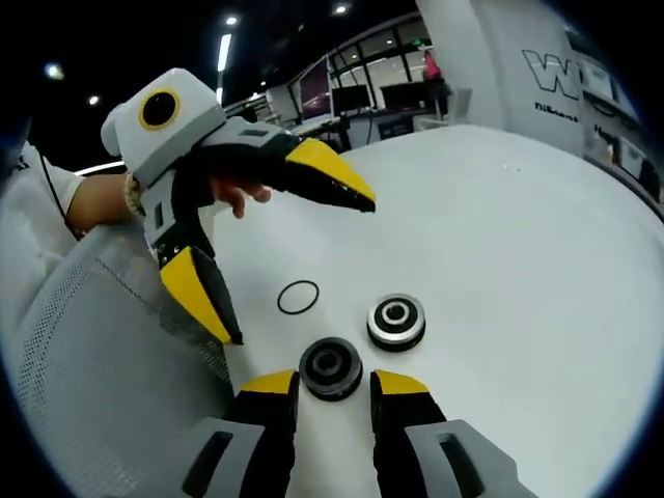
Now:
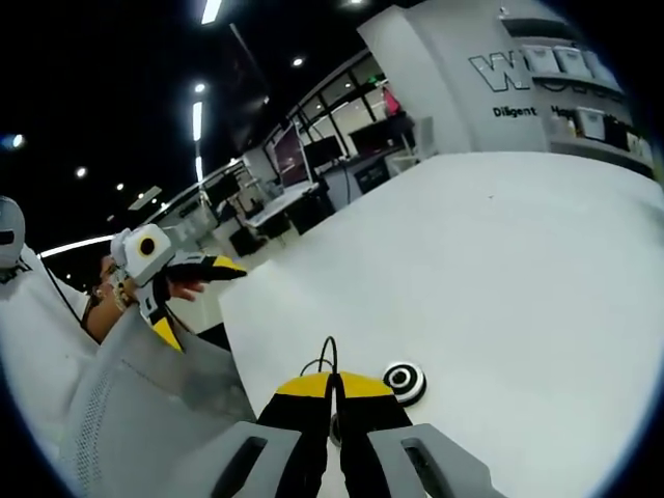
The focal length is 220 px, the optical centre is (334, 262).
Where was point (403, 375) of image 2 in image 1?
[400, 310]
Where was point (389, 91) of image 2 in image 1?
[432, 57]
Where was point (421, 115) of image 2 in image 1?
[461, 86]
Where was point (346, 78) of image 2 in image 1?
[389, 34]
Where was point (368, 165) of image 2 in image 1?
[395, 120]
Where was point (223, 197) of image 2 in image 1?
hidden
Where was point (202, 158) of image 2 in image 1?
[223, 89]
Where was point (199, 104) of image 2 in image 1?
[228, 36]
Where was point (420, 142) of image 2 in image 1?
[453, 111]
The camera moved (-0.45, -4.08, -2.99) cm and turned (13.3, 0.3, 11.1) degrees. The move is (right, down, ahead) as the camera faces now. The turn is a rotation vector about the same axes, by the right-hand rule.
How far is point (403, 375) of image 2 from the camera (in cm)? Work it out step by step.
Match in image 1: (400, 310)
Lens distortion: too large to triangulate
Depth ≈ 16.9 cm
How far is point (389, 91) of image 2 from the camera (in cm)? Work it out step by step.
Match in image 1: (432, 57)
Lens distortion: too large to triangulate
Depth ≈ 178.3 cm
